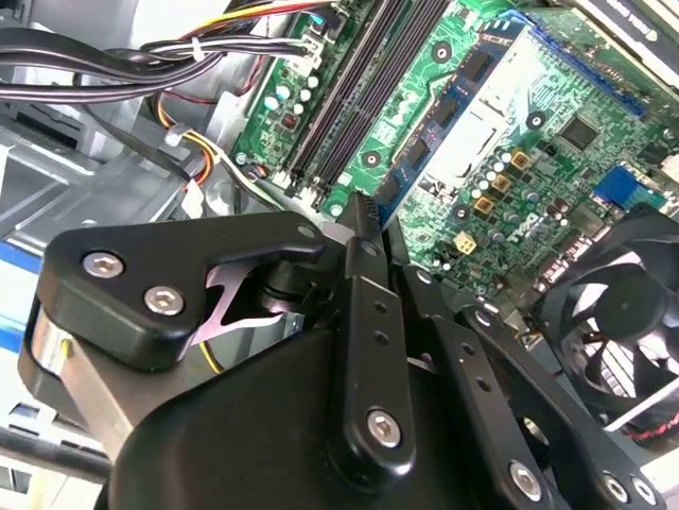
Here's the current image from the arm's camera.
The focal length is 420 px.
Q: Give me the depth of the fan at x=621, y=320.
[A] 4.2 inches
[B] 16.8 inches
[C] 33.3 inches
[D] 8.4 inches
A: [D] 8.4 inches
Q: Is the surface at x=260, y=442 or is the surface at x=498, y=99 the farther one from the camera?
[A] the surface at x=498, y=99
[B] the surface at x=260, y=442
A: [A] the surface at x=498, y=99
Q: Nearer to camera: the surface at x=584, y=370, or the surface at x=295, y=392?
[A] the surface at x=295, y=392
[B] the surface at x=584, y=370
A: [A] the surface at x=295, y=392
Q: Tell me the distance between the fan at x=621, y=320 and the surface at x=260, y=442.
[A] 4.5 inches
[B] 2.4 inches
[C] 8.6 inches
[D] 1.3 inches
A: [C] 8.6 inches
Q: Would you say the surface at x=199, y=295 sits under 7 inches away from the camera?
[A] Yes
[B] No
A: [A] Yes
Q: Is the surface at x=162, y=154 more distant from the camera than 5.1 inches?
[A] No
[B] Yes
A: [B] Yes
